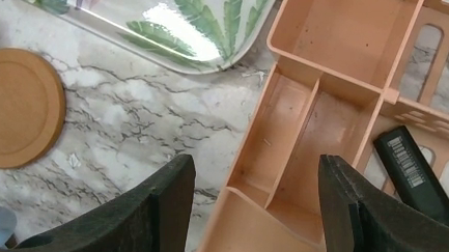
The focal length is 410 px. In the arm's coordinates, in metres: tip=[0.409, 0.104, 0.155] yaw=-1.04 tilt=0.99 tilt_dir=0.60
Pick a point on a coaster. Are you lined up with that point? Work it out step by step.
Coaster: pixel (8, 99)
Where the gripper would land if it went straight down: (281, 159)
Offset right in the image ≈ -0.204 m
Offset up in the image ≈ 0.046 m
Image right, in the arm's axes = (cos(yaw), sin(yaw)) = (cos(-1.04), sin(-1.04)) = (0.506, -0.862)
Image up, in the arm's axes = (-sin(yaw), cos(yaw)) = (0.862, 0.506)
Move = offset right * image right + offset up * image up = -0.204 * (0.506, -0.862) + 0.046 * (0.862, 0.506) = (-0.064, 0.199) m
Goal = tip + move = (0.409, 0.104) + (-0.064, 0.199) = (0.345, 0.303) m
Length of the move = sqrt((-0.064)^2 + 0.199^2) = 0.209 m
Lined up (within 0.02 m)? 0.209 >= 0.02, so no
